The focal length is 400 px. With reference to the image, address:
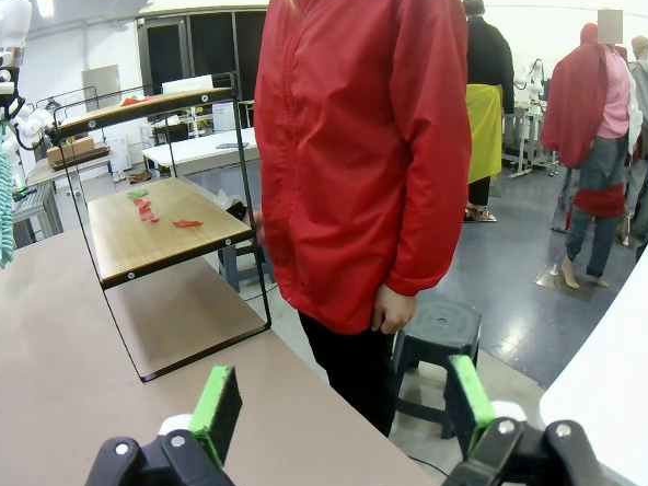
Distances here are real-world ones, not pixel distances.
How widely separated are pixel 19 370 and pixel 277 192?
562mm

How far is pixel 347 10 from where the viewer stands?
0.52m

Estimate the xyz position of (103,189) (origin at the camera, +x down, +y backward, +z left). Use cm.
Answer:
(-68.5, -437.7, 275.4)

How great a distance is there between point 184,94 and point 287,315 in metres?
1.74

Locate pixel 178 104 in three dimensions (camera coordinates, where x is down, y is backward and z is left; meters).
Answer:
(-0.154, -0.399, 0.160)

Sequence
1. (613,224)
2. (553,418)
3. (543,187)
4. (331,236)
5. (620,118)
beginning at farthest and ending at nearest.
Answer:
(543,187), (613,224), (620,118), (331,236), (553,418)

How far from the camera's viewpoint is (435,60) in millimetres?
476

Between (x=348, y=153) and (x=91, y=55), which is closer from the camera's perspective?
(x=348, y=153)

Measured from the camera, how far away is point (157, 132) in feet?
16.55

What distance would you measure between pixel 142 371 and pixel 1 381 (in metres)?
0.27

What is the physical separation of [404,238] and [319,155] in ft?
0.58

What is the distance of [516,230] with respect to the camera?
2.76m

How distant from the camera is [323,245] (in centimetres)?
63.9

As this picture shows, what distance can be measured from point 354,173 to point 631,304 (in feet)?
1.77

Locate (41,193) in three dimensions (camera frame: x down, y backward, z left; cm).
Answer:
(-34.7, -211.5, 186.1)

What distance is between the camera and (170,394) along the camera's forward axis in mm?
455

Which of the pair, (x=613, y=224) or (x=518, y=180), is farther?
(x=518, y=180)

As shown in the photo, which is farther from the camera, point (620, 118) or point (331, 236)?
point (620, 118)

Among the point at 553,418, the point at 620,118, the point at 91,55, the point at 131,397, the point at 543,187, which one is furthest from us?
the point at 91,55

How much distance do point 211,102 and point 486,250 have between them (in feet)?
8.00

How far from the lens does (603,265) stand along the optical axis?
189.7cm

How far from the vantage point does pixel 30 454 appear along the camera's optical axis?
1.117 ft

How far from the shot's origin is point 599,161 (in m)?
1.68
